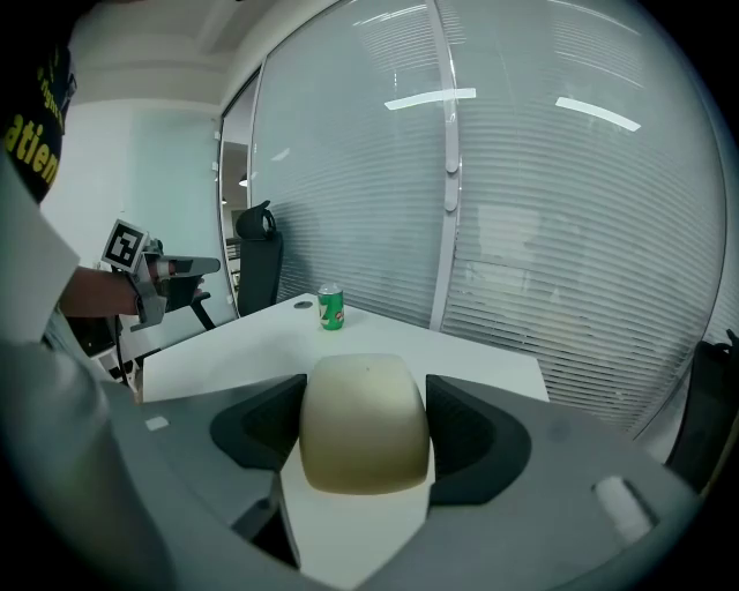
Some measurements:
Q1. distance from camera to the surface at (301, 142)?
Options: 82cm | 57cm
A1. 57cm

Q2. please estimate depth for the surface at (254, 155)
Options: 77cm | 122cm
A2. 77cm

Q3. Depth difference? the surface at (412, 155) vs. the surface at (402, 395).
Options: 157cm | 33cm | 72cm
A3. 33cm

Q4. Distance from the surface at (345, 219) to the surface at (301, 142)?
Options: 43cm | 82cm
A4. 43cm

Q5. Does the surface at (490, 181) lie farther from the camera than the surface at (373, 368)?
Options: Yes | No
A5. Yes

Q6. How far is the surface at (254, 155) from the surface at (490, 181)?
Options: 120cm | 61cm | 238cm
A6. 120cm

